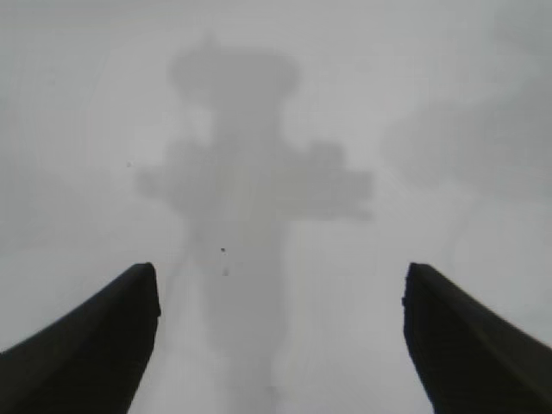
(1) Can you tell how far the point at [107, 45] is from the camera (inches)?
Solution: The camera is separated from the point at [107, 45] by 12.6 in.
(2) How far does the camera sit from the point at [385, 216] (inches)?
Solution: The estimated depth of the point at [385, 216] from the camera is 13.0 in.
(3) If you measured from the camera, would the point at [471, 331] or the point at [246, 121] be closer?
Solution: Measured from the camera, the closer of the point at [471, 331] and the point at [246, 121] is the point at [471, 331].
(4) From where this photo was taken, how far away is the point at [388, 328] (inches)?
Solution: By my estimate, the point at [388, 328] is 13.6 in from the camera.
